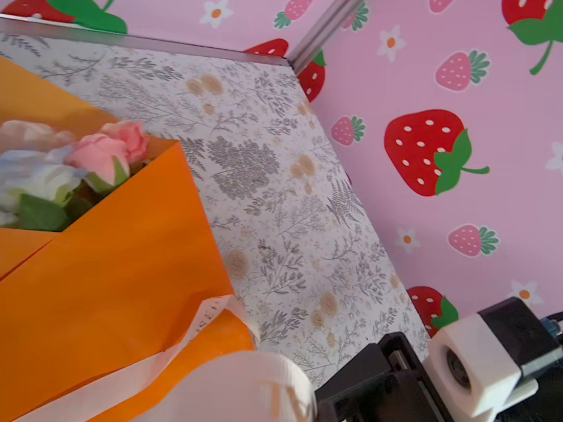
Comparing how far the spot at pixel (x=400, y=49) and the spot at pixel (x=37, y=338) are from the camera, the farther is the spot at pixel (x=400, y=49).
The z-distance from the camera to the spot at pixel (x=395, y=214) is 31 inches.
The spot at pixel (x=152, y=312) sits 14 inches from the camera.
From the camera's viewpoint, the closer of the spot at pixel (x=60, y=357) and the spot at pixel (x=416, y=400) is the spot at pixel (x=416, y=400).
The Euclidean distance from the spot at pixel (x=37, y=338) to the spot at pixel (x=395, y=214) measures 27 inches.
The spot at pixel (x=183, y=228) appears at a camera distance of 17 inches.
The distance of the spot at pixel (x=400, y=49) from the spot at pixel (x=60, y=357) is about 29 inches.
